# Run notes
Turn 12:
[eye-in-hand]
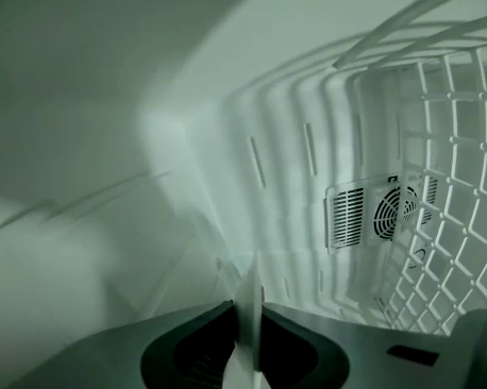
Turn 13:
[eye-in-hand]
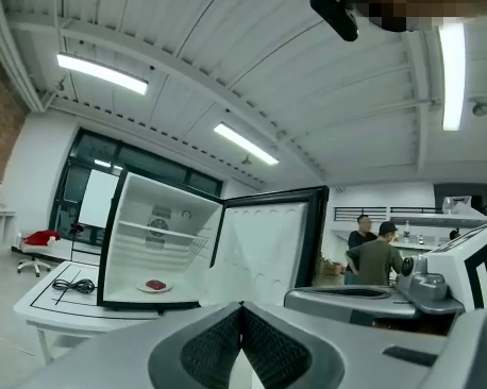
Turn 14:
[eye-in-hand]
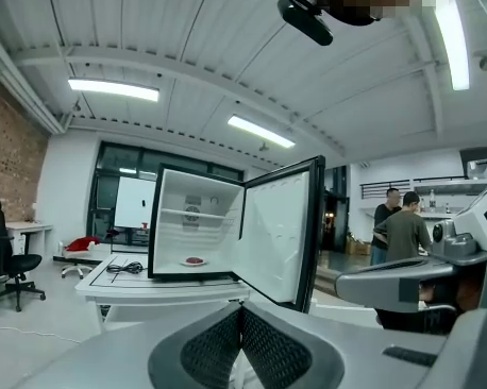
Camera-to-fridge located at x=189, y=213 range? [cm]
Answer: ~75.2 centimetres
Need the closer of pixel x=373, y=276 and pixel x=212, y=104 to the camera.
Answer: pixel x=373, y=276
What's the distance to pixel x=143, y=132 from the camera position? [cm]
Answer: ~288.9 centimetres
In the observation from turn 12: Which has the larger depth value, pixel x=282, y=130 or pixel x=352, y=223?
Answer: pixel x=352, y=223
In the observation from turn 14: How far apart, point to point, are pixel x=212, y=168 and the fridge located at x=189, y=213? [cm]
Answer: ~319.7 centimetres
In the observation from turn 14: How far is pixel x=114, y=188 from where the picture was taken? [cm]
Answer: ~283.6 centimetres
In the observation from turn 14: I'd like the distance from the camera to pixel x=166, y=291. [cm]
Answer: ~48.2 centimetres
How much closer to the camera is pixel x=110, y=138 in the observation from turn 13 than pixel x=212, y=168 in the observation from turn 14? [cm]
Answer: 121.2 centimetres
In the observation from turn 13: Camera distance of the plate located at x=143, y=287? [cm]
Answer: ~49.1 centimetres
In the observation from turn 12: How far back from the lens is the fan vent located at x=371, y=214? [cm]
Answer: ~17.1 centimetres
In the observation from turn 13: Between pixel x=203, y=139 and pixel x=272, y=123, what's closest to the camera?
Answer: pixel x=272, y=123
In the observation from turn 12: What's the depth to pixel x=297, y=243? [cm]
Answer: ~19.8 centimetres
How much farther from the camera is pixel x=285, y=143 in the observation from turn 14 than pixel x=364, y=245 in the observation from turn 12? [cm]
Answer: 244.9 centimetres
